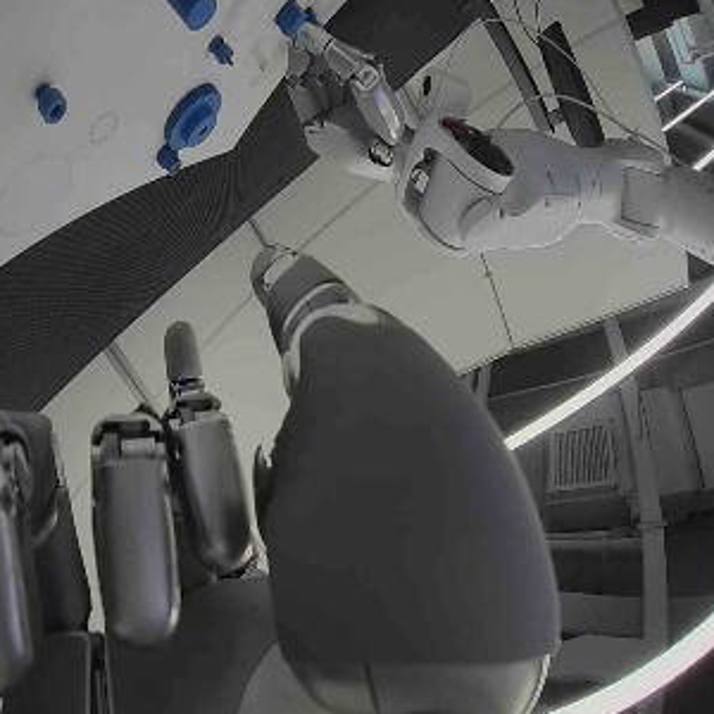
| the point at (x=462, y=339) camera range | 5 ft |
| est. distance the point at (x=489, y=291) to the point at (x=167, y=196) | 5 ft |
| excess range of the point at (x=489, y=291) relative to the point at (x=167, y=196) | 4 ft |
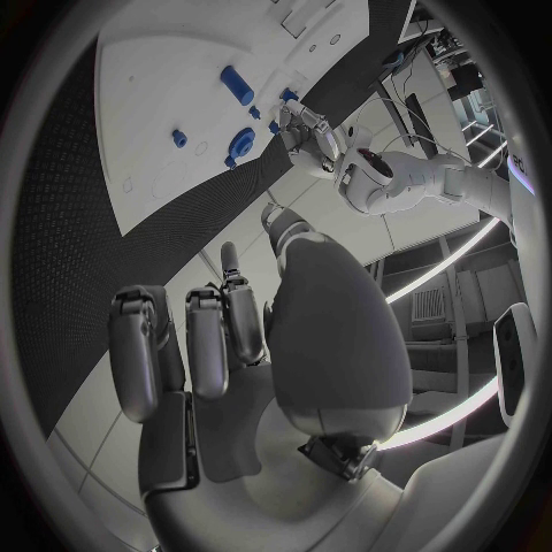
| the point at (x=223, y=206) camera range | 2 ft |
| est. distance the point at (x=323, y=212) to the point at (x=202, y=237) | 4 ft |
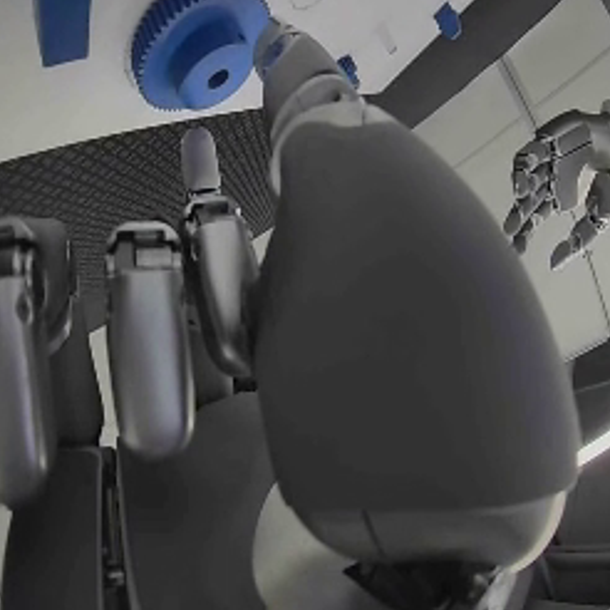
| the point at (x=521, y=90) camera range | 4 ft |
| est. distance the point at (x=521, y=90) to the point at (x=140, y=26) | 5 ft |
